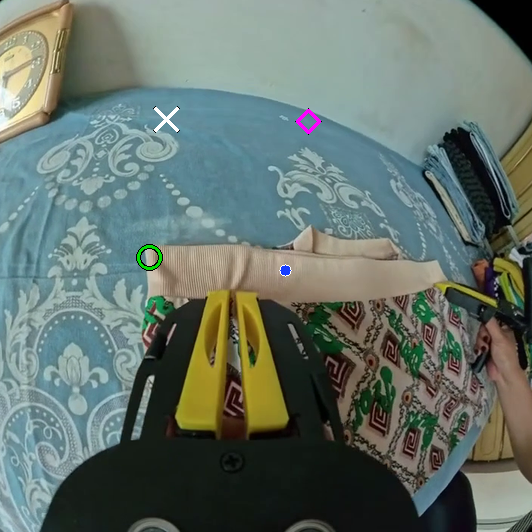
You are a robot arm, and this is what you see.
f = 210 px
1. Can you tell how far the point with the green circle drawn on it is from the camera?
~19 centimetres
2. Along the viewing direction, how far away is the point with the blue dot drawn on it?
~23 centimetres
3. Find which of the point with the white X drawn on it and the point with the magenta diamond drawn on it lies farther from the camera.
the point with the magenta diamond drawn on it
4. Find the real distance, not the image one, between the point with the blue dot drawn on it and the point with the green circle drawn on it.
~14 centimetres
